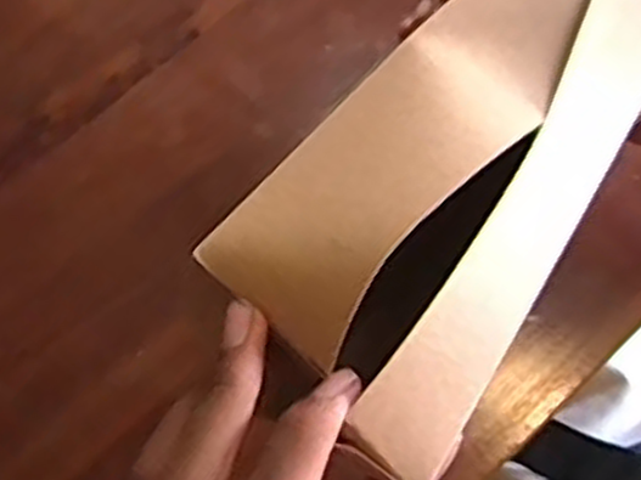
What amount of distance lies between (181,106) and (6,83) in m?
0.090

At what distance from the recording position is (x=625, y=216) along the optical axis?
0.503 meters

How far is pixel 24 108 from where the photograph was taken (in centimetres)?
45.5

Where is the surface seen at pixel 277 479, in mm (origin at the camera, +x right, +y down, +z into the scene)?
(-11, 59, 230)

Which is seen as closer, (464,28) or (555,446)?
(464,28)

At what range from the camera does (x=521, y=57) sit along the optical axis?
0.287m

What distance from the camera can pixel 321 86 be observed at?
1.558 feet

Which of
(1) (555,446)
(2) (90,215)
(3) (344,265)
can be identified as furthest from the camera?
(1) (555,446)

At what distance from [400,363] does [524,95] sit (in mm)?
87

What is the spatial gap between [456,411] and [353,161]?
7.3 centimetres

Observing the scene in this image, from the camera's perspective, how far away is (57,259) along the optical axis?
44.3cm

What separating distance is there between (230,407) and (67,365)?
217 millimetres

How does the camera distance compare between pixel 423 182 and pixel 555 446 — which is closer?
pixel 423 182

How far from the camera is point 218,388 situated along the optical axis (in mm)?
245

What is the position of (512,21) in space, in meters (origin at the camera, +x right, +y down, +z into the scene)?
(0.057, -0.066, 0.294)

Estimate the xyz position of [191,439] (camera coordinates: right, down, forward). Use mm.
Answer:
(-34, 52, 241)

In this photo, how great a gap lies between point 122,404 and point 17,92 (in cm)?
16.5

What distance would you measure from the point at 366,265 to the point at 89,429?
0.785 ft

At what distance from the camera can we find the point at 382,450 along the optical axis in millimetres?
247

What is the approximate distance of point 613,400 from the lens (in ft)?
1.666

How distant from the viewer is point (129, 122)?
1.505ft

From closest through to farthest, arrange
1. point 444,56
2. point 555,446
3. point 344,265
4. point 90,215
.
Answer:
1. point 344,265
2. point 444,56
3. point 90,215
4. point 555,446

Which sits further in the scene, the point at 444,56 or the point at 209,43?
the point at 209,43
